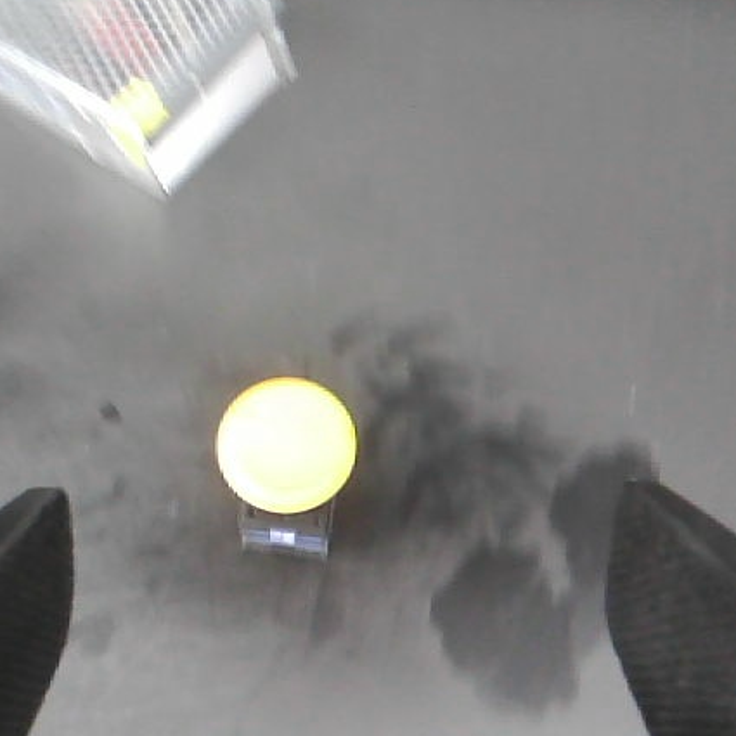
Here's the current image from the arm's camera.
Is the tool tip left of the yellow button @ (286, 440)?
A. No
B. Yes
A. No
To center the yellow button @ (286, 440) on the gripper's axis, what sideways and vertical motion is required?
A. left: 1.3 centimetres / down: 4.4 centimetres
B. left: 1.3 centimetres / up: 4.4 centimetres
A. left: 1.3 centimetres / down: 4.4 centimetres
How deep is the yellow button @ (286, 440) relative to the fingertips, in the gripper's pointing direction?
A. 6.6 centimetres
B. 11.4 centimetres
B. 11.4 centimetres
